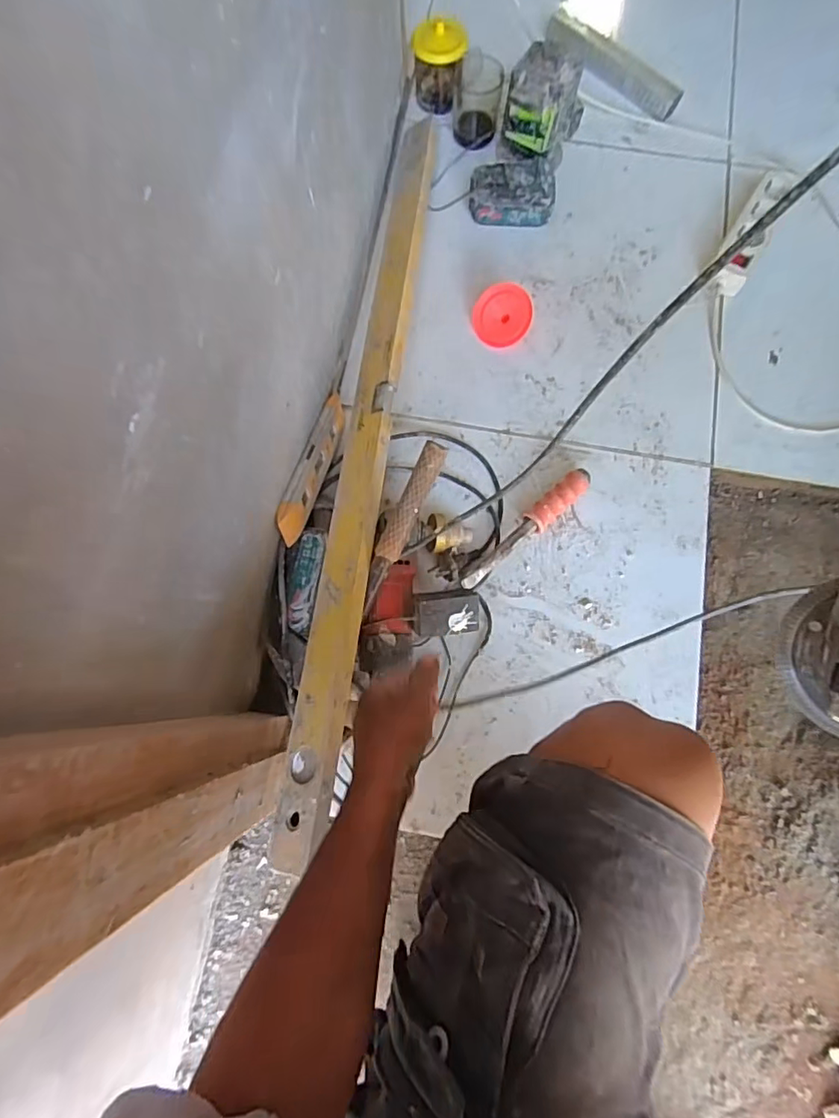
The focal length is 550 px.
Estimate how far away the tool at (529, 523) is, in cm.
66.6
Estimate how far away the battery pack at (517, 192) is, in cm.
77.8
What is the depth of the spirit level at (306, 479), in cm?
64.1
